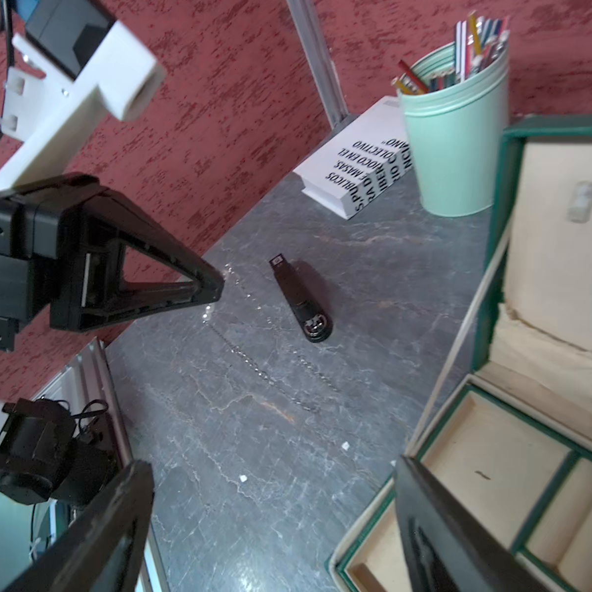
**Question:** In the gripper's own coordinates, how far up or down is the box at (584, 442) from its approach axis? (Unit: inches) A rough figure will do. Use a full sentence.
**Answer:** The up/down move of the end effector in its own frame that lines it up with the box at (584, 442) is 3 in down.

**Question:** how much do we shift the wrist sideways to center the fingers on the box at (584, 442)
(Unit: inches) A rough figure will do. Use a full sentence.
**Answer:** For the fingers to line up with the box at (584, 442), the hand should shift 8 in right.

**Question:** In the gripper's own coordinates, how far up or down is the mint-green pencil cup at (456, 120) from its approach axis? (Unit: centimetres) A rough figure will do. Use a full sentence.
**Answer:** The gripper's vertical error to the mint-green pencil cup at (456, 120), expressed in its own frame, is 8 cm up.

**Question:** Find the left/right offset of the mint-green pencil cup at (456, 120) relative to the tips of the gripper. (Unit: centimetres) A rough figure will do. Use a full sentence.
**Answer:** Laterally, the mint-green pencil cup at (456, 120) lies away from the gripper tips by 19 cm right.

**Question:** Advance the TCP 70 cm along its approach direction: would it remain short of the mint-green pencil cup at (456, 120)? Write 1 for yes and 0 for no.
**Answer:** 0

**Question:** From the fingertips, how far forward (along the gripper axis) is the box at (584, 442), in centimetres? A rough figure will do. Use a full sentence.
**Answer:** In the gripper's forward direction, the gap from the tips to the box at (584, 442) measures 8 cm.

